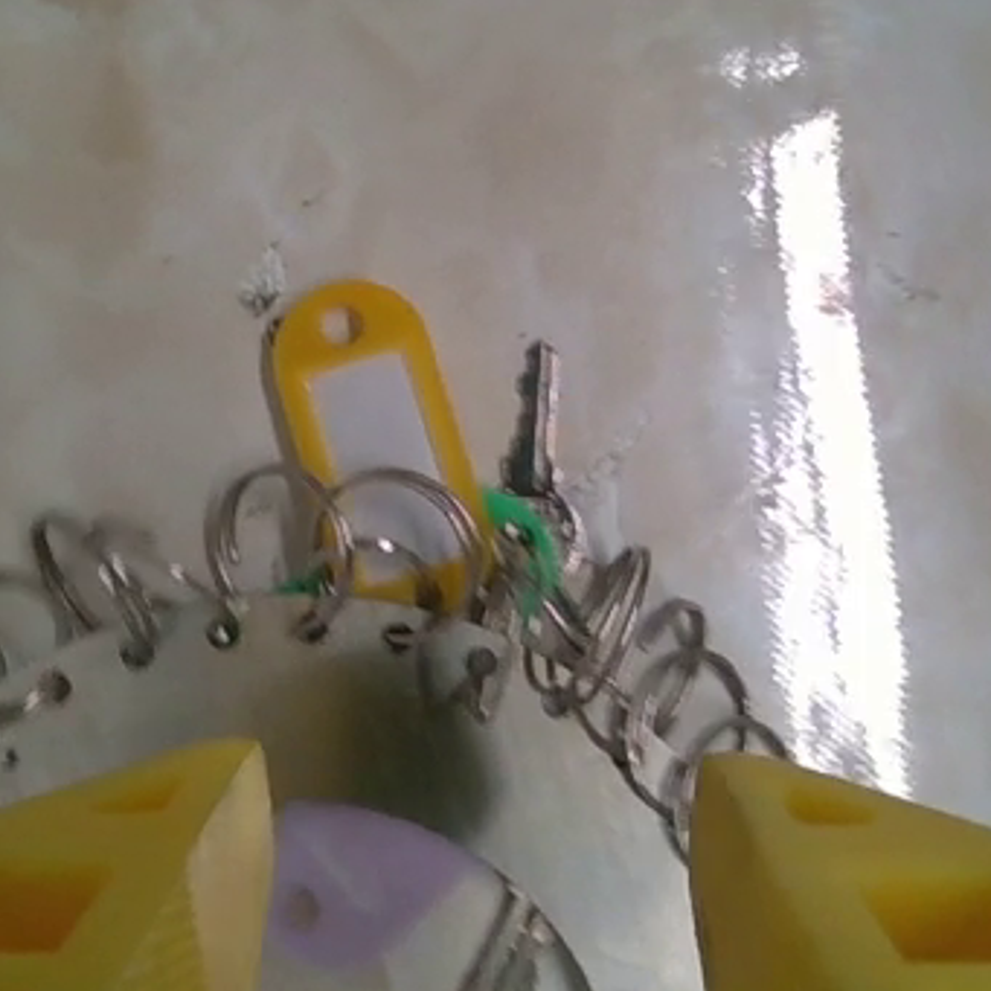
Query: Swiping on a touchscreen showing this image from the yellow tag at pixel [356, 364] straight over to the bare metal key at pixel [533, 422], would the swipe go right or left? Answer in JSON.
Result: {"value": "right"}
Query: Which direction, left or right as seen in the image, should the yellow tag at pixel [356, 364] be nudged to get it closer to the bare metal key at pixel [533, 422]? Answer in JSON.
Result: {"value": "right"}
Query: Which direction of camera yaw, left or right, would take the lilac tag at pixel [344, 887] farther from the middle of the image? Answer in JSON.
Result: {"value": "right"}
